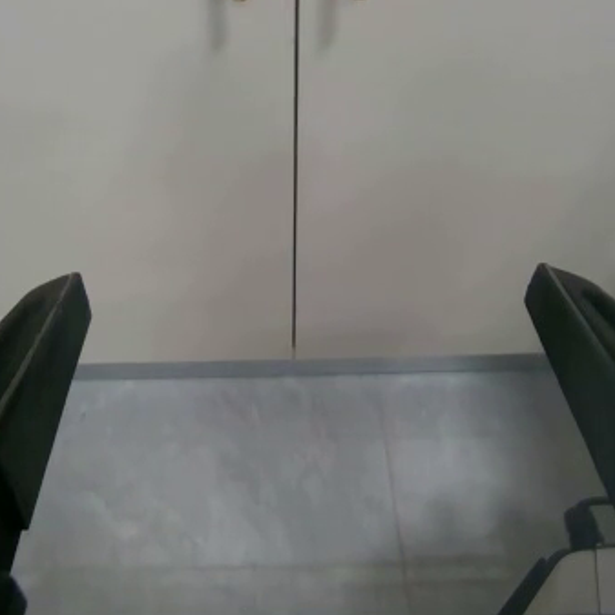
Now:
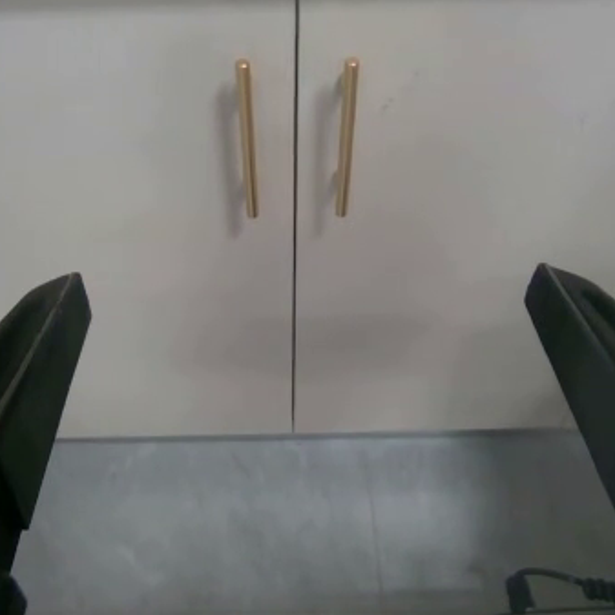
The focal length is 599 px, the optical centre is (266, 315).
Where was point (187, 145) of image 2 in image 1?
out of view
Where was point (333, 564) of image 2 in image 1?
[342, 515]
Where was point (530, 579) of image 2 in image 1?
[596, 510]
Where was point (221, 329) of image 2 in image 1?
[204, 203]
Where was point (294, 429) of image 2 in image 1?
[295, 356]
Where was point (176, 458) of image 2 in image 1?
[157, 398]
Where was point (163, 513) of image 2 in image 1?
[140, 458]
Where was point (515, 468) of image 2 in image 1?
[553, 407]
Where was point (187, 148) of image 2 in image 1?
out of view
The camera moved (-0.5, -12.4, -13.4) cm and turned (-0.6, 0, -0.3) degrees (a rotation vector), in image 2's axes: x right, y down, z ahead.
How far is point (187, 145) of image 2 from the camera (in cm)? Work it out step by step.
Same point in image 1: out of view, so can't triangulate
Depth by eye ≈ 49.1 cm
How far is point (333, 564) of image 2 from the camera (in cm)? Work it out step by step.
Same point in image 1: (342, 515)
Lens distortion: small
Corrected for the turn = (342, 515) rotated by (0.6, 0, 0.3) degrees = (341, 508)
Shift in y = 508 - 564 = -56 px
Pixels from centre = 508 - 315 = 193 px
Depth = (focal length * move down - pixels from centre * move ahead) / shift = (599 * (-12.4) - 193 * (-13.4)) / (-56) = (-7427.6 - (-2586.2)) / (-56) = -4841.4 / (-56) = 86.5 cm
